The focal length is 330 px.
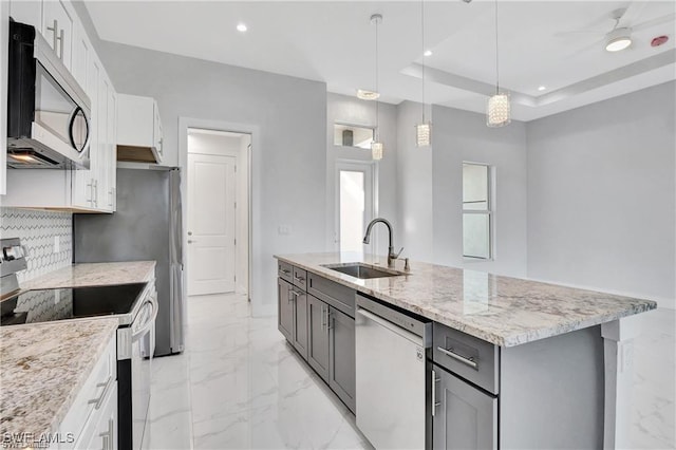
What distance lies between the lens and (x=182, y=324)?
121 inches

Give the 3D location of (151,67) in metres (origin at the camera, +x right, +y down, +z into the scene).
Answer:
(-2.10, -1.78, 3.76)

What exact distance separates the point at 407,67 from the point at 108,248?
12.8ft

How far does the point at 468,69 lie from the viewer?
4656 mm

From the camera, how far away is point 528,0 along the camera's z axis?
312 cm

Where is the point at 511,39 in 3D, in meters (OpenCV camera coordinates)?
(1.99, -2.13, 3.84)

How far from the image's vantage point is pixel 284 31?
3.39 m

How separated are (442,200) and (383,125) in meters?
1.75

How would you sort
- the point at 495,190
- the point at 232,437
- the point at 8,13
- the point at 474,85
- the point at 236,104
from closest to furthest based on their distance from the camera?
the point at 8,13, the point at 232,437, the point at 236,104, the point at 474,85, the point at 495,190

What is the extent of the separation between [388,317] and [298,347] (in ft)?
5.04

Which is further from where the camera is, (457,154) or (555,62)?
(457,154)

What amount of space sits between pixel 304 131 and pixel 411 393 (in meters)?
3.77

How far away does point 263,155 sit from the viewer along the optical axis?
14.0ft

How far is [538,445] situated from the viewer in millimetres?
1155

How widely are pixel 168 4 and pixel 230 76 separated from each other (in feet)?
3.75

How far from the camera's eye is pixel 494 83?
5.12 meters

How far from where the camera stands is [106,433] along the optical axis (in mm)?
1095

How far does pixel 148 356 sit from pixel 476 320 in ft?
6.07

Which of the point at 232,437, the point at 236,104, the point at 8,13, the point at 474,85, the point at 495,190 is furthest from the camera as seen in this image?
the point at 495,190

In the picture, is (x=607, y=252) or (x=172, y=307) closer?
(x=172, y=307)

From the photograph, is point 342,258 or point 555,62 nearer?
point 342,258

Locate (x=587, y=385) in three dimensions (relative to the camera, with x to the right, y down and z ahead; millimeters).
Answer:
(964, 618, 1290)

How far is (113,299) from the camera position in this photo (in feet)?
5.49
